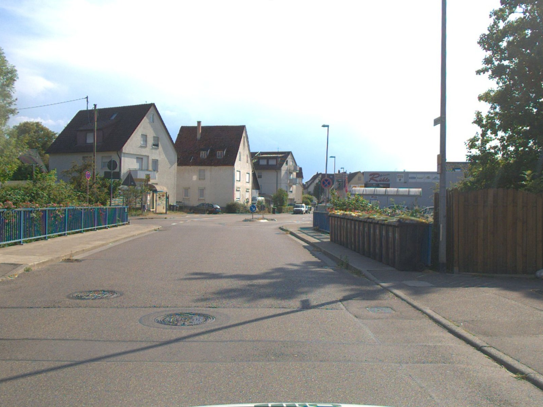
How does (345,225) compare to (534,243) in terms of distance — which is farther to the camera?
(345,225)

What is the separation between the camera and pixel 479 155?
2366cm

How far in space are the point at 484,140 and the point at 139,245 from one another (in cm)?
1695

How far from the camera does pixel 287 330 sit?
6870 mm

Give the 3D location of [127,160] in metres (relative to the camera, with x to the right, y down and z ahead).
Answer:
(-16.06, -4.55, 61.04)

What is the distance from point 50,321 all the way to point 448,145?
8.70m

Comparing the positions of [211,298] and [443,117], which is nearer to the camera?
[211,298]

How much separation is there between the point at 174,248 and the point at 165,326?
998 cm

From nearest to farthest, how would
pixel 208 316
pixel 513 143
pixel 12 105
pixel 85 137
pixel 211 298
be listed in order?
pixel 208 316 < pixel 211 298 < pixel 513 143 < pixel 12 105 < pixel 85 137

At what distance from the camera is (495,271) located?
12.1 meters

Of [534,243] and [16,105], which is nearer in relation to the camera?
[534,243]

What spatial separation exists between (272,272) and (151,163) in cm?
5429

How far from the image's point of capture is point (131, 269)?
12040 mm

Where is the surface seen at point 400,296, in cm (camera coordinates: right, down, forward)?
(217, 150, 924)

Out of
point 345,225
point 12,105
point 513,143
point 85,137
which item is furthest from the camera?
point 85,137

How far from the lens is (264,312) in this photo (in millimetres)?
7934

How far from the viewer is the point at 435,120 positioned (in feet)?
40.6

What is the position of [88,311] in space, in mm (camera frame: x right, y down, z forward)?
(-2582, 1458, 7726)

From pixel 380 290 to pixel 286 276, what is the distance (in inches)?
90.8

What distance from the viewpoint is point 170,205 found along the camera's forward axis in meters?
66.2

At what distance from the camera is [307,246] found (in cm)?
1997

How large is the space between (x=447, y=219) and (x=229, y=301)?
6.55 meters

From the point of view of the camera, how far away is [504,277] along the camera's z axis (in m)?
11.9
